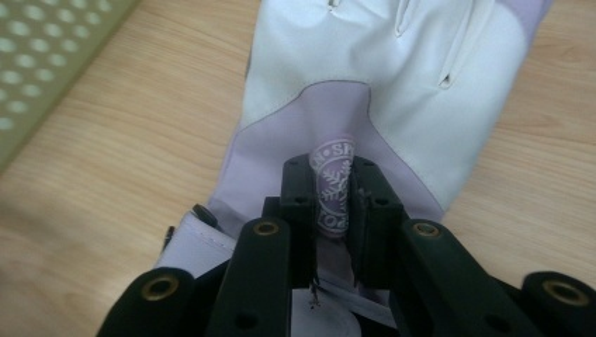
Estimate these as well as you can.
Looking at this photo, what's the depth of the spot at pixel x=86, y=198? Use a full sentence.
The camera's distance to the spot at pixel x=86, y=198 comes out to 21.1 cm.
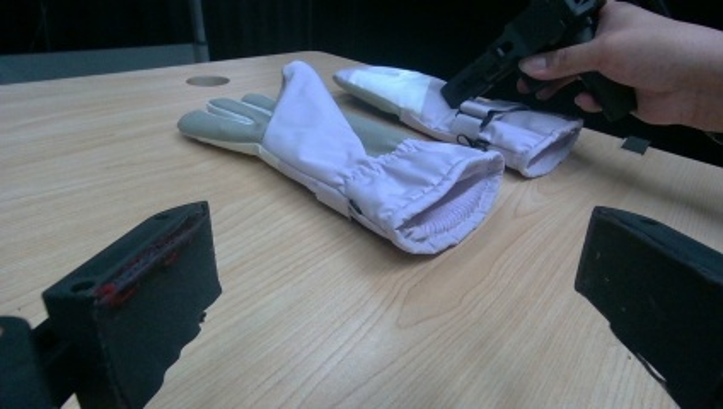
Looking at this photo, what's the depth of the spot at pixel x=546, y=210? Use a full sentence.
The camera's distance to the spot at pixel x=546, y=210 comes out to 25.4 cm.
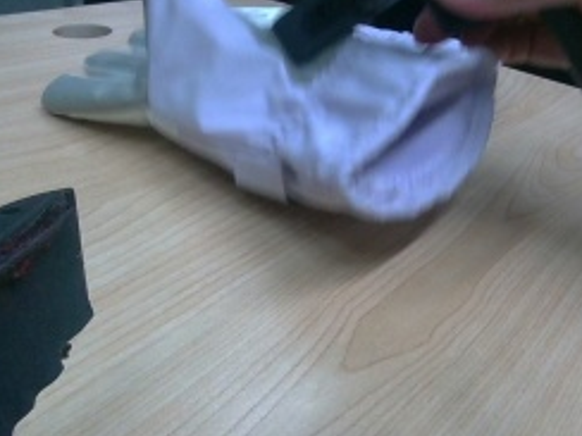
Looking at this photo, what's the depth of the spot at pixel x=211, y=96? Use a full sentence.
The camera's distance to the spot at pixel x=211, y=96 comes out to 24.0 cm.
